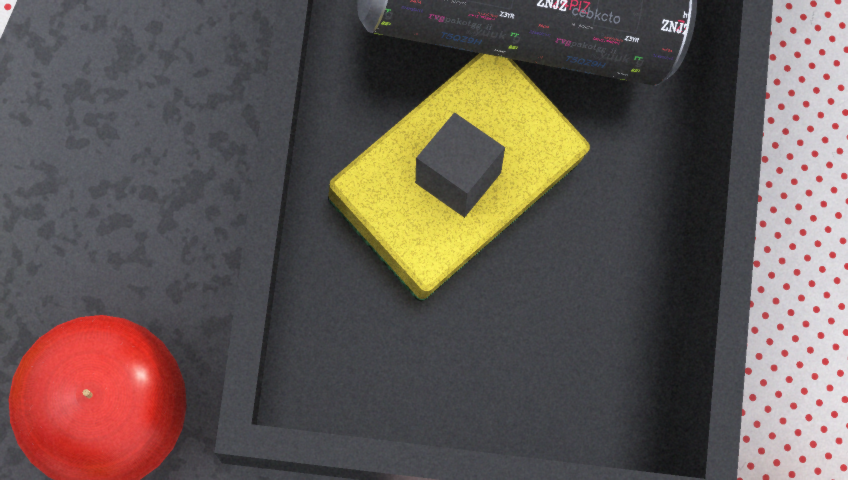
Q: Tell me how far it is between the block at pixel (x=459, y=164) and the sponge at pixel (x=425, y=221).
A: 3.6 cm.
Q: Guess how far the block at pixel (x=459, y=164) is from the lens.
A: 65.8 cm.
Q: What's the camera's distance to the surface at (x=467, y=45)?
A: 67.2 cm.
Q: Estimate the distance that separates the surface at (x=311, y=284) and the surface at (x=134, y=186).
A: 8.8 cm.
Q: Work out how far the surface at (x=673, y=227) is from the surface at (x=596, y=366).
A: 7.1 cm.
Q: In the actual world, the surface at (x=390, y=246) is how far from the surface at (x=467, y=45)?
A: 8.9 cm.
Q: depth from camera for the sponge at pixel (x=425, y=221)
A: 68.3 cm.
